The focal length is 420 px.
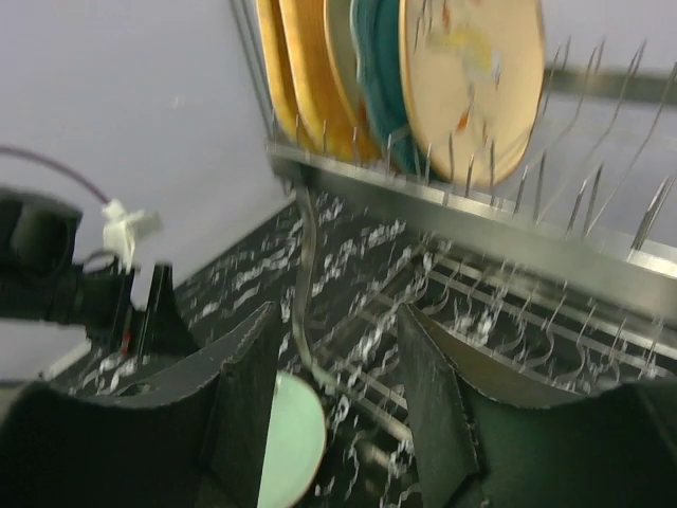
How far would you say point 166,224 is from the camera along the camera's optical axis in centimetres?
83.9

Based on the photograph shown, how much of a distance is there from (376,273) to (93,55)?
1.890ft

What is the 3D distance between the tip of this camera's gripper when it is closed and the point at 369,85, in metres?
0.184

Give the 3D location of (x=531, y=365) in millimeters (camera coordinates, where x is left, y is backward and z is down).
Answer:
(-257, -559, 145)

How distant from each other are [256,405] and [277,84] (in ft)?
0.852

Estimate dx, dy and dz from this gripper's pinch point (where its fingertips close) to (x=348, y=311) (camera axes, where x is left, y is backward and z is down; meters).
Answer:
(-0.011, -0.538, 0.069)

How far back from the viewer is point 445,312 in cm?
65.4

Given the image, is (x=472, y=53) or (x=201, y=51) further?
(x=201, y=51)

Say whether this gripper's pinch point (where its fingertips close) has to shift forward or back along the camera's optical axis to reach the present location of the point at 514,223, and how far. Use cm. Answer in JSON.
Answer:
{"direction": "forward", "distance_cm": 7.6}

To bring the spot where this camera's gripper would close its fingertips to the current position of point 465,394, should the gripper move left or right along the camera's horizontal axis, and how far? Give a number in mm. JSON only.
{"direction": "right", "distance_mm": 23}

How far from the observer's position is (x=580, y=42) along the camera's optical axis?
485 mm

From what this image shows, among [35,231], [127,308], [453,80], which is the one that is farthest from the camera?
[127,308]

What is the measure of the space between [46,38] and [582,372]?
0.881m

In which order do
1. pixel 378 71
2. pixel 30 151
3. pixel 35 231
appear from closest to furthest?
pixel 378 71, pixel 35 231, pixel 30 151

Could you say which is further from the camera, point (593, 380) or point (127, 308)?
point (593, 380)

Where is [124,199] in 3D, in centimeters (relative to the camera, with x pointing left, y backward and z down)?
(40.1, -75.6, -10.8)

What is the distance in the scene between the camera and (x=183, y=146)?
806mm

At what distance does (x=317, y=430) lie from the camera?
0.519 metres

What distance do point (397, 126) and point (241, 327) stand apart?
0.720 ft

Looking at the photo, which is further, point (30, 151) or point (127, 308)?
point (30, 151)

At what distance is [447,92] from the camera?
11.94 inches

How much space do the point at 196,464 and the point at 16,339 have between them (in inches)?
32.84

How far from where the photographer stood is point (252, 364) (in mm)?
104

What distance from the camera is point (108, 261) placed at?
455mm

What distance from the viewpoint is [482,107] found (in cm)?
33.4

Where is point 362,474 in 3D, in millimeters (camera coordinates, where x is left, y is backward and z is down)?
(-23, -491, 258)

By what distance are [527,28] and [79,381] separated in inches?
30.40
